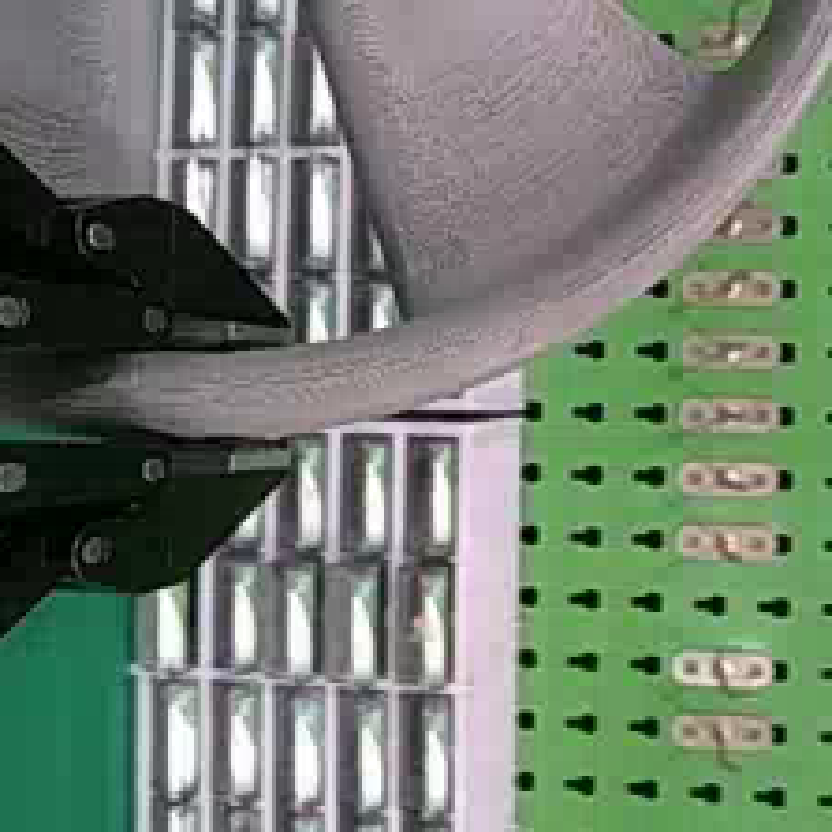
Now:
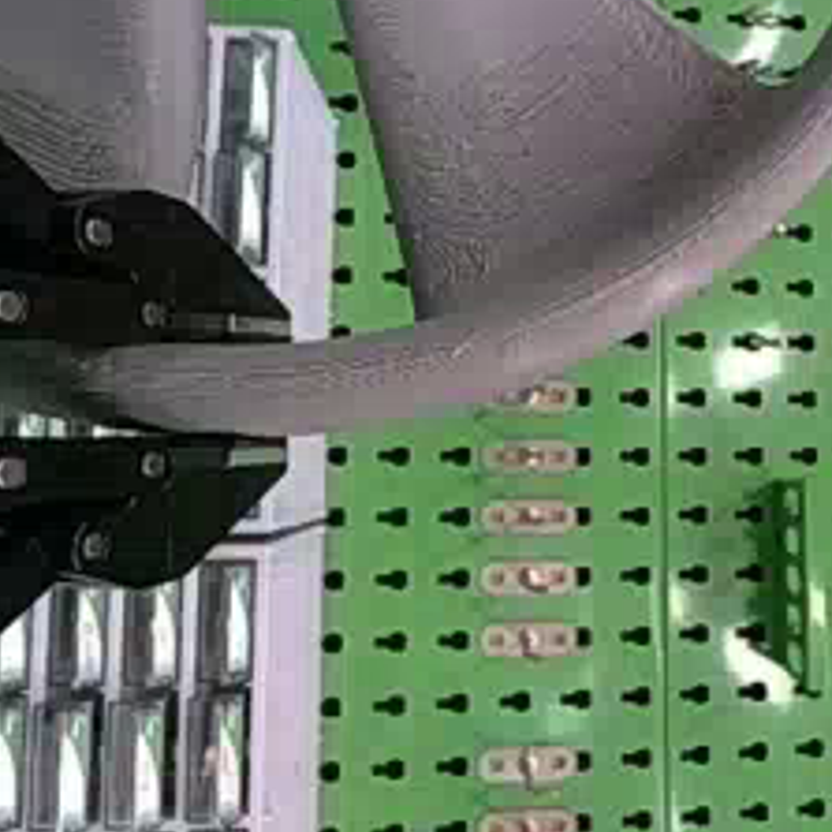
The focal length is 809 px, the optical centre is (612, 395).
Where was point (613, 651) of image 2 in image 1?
[816, 560]
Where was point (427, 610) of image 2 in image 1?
[622, 506]
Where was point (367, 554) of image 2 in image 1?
[563, 448]
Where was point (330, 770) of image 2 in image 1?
[527, 657]
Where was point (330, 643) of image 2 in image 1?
[527, 535]
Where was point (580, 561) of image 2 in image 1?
[782, 464]
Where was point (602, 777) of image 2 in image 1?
[800, 690]
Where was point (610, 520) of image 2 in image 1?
[815, 421]
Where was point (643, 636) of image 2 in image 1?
out of view
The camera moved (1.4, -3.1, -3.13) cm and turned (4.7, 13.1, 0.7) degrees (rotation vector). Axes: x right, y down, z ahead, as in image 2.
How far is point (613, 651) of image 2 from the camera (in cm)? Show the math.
Match in image 1: (816, 560)
Lens distortion: small
Without the rotation = (816, 560) rotated by (-4.7, -13.1, -0.7) degrees = (631, 623)
Disparity in y = 623 - 651 = -28 px
Pixels from centre = 623 - 395 = 228 px
Depth = (focal length * move down - pixels from centre * move ahead) / disparity = (809 * (-3.1) - 228 * (-3.13)) / (-28) = (-2507.9 - (-713.64)) / (-28) = -1794.26 / (-28) = 64.1 cm
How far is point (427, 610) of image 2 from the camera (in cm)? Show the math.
Match in image 1: (622, 506)
Lens distortion: small
Without the rotation = (622, 506) rotated by (-4.7, -13.1, -0.7) degrees = (435, 579)
Disparity in y = 579 - 610 = -31 px
Pixels from centre = 579 - 395 = 184 px
Depth = (focal length * move down - pixels from centre * move ahead) / disparity = (809 * (-3.1) - 184 * (-3.13)) / (-31) = (-2507.9 - (-575.92)) / (-31) = -1931.98 / (-31) = 62.3 cm
